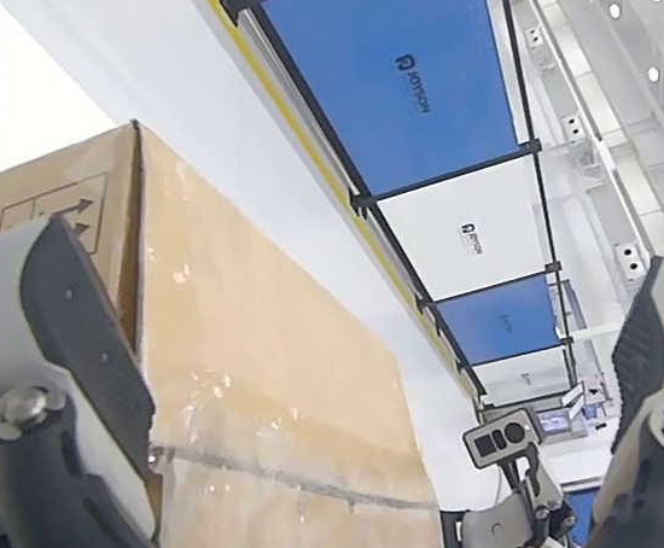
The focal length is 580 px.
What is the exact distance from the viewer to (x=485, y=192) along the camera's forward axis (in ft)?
11.75

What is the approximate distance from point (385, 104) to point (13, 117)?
2744 mm

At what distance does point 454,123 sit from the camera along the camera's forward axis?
3092 millimetres

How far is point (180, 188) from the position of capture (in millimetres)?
228

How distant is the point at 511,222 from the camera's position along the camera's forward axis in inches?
151.30

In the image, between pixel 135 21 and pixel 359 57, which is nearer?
pixel 135 21

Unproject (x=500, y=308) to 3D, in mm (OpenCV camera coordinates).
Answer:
(1435, 291, 4855)

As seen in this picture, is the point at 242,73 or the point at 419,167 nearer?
the point at 242,73

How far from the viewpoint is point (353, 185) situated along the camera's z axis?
3488 millimetres

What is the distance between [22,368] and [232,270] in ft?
0.55

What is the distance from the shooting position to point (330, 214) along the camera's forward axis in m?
3.10

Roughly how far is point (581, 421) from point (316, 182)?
18.918ft

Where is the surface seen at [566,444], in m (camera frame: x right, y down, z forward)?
(2.954, 2.152, 7.207)

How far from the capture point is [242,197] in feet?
7.06

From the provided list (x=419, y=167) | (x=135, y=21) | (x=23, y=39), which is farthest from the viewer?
(x=419, y=167)

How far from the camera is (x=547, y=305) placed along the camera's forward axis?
4845 millimetres

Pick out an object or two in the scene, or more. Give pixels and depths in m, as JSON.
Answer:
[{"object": "box", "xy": [251, 345], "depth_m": 0.246}]

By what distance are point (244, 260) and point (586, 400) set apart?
7.72m
